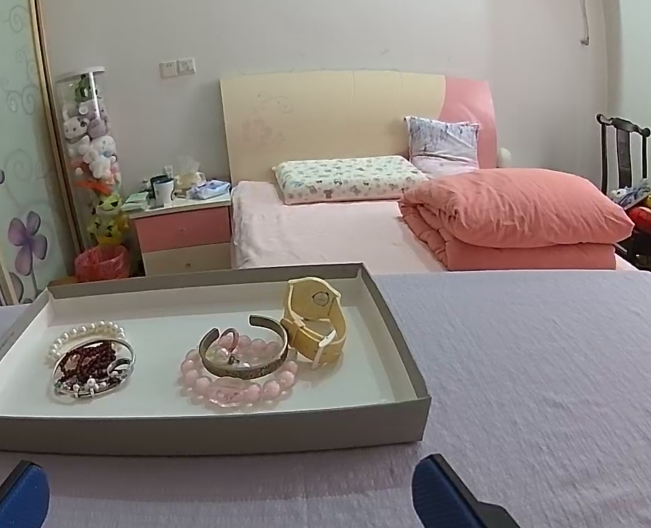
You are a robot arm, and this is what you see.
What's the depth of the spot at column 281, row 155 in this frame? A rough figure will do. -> 2.16 m.
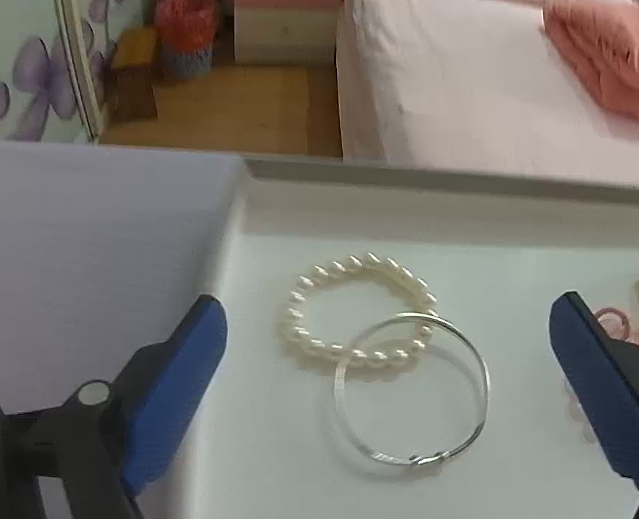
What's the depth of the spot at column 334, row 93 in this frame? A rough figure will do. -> 1.63 m.
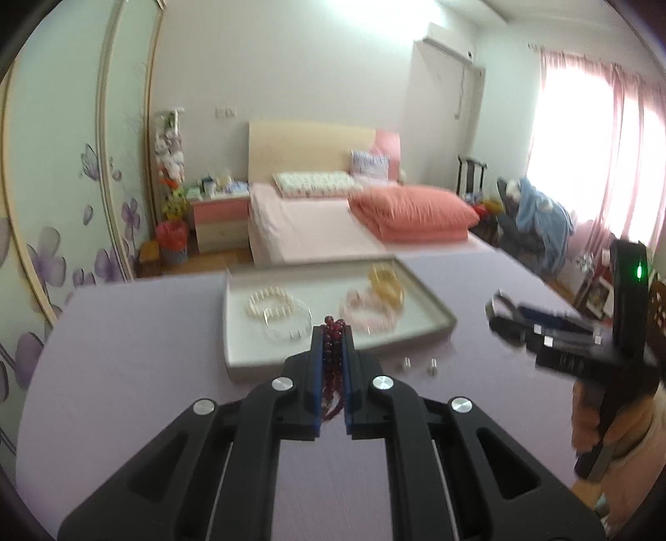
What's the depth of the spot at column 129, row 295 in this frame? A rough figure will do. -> 0.35 m.
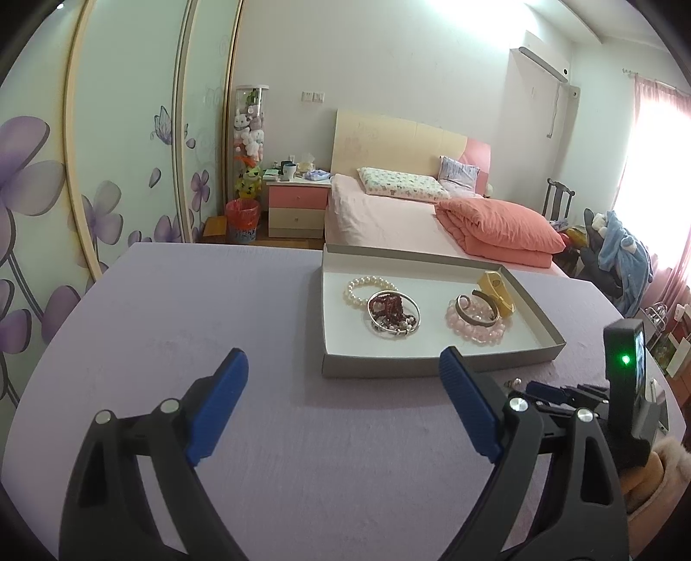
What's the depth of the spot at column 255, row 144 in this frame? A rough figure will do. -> 1.70 m.
